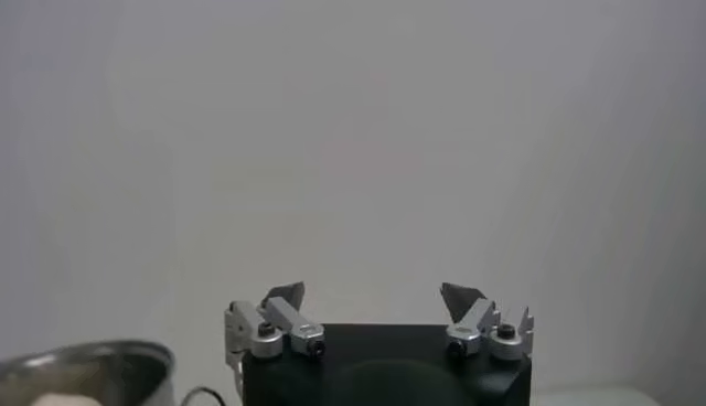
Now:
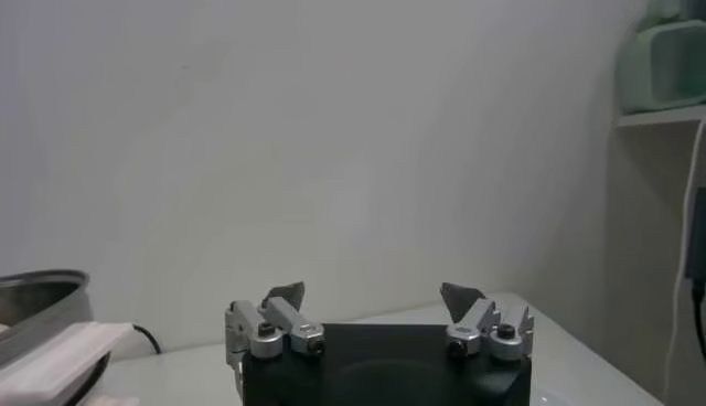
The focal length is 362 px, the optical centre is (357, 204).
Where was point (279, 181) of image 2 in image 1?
[376, 251]
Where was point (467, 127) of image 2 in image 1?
[596, 195]
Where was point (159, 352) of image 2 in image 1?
out of view
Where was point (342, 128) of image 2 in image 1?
[447, 196]
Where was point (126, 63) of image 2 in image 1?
[233, 132]
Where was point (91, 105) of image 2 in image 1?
[198, 171]
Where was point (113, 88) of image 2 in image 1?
[219, 156]
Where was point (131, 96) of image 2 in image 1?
[235, 163]
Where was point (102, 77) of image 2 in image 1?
[210, 146]
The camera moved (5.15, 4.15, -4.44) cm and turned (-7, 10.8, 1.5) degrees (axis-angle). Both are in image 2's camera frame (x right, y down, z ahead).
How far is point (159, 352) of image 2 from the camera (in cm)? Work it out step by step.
Same point in image 1: out of view, so can't triangulate
Depth ≈ 60.7 cm
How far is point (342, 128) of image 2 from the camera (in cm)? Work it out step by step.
Same point in image 1: (447, 196)
Lens distortion: small
Corrected for the turn = (447, 196) rotated by (7, -10.8, -1.5) degrees = (377, 151)
Parallax in x = 377 − 342 = 35 px
Pixels from centre = 377 − 357 = 20 px
Depth = (focal length × move right − pixels from centre × move ahead) / parallax = (362 × 5.15 − 20 × (-4.44)) / 35 = (1864.3 − (-88.8)) / 35 = 1953.1 / 35 = 55.8 cm
